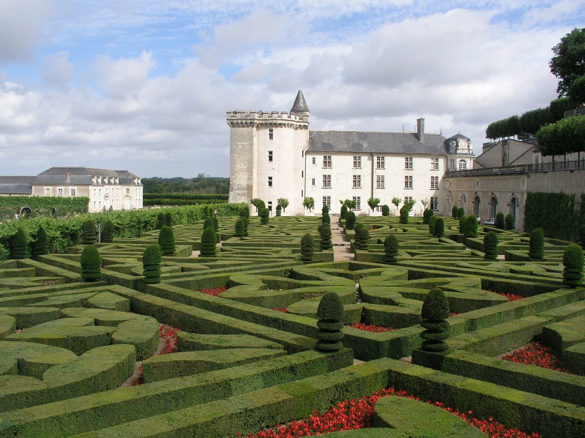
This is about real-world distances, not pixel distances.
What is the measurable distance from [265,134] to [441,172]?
20.6 metres

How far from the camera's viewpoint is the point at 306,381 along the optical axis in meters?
7.59

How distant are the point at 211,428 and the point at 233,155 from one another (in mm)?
51377

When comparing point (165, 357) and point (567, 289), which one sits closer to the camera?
point (165, 357)

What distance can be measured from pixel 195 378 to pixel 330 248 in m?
14.2

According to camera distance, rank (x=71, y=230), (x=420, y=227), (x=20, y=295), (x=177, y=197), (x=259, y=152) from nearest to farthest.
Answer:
(x=20, y=295) → (x=71, y=230) → (x=420, y=227) → (x=259, y=152) → (x=177, y=197)

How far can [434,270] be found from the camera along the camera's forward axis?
16672 millimetres

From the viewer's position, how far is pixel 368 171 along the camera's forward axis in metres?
58.3

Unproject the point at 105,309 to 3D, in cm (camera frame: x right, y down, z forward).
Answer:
(-447, 216, 1223)

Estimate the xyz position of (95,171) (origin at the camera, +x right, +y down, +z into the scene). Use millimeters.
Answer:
(-27932, -6670, 72438)

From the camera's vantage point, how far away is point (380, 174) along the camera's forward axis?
58188 millimetres

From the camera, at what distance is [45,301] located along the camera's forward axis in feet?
42.3

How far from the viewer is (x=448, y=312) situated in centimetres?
876

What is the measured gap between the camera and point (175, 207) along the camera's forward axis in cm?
4175

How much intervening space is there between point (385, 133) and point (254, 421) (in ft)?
184

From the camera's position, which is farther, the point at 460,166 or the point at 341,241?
the point at 460,166

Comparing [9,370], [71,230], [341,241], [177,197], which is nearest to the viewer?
[9,370]

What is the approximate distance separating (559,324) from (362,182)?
4790cm

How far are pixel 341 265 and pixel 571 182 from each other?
20881 millimetres

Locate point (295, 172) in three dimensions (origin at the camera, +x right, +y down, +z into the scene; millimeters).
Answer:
(288, -5224, 57438)

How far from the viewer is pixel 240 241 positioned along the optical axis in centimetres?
2478

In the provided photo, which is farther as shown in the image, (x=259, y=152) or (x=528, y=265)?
(x=259, y=152)

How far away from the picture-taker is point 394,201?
5619 centimetres
